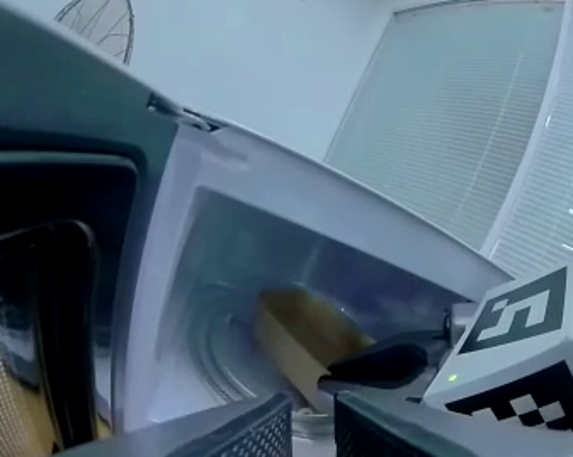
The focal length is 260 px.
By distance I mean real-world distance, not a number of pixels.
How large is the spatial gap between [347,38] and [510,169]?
4.349 ft

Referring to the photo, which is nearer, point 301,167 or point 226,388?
point 301,167

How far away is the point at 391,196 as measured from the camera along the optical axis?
1142 mm

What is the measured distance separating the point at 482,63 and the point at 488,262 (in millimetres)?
1299

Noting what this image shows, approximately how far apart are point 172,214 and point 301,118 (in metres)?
1.557

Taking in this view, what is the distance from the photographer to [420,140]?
42.57 inches

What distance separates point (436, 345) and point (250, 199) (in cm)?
15.9

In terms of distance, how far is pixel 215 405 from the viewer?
185 millimetres

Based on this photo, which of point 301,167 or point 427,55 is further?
point 427,55

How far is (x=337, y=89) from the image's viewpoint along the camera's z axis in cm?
153.4

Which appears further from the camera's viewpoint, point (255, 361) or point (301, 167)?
point (255, 361)

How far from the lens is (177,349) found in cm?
22.9

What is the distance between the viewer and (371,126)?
4.458 feet

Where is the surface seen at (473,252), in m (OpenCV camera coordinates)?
(0.124, 0.012, 0.145)

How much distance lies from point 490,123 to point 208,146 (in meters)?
1.159

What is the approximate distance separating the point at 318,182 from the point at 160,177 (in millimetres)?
72

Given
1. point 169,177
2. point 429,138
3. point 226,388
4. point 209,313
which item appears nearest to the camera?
point 169,177

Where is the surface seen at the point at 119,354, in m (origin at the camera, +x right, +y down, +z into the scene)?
(-0.090, 0.063, 0.114)

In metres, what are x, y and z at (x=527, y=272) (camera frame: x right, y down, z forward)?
(0.758, 0.113, 0.601)

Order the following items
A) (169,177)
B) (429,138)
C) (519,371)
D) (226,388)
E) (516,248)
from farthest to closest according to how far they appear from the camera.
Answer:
(429,138)
(516,248)
(226,388)
(169,177)
(519,371)

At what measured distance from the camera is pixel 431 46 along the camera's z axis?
1143 mm

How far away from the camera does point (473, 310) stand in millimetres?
129

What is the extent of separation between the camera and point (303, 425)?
191mm
